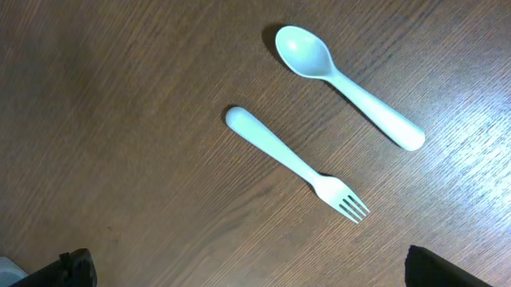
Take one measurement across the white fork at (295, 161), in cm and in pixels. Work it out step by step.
Real size ≈ 16.8 cm
Opposite edges: (229, 110), (365, 216)
Size in pixels = √((365 - 229)² + (216 - 110)²) = 172 px
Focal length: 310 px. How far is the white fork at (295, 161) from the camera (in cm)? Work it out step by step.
Depth = focal length × real size / size in pixels = 310 × 16.8 / 172 = 30.3 cm
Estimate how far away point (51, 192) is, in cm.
32.9
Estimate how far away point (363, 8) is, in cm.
25.2
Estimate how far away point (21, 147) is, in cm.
31.9
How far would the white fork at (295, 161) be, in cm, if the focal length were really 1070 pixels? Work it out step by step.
Depth = focal length × real size / size in pixels = 1070 × 16.8 / 172 = 104.5 cm
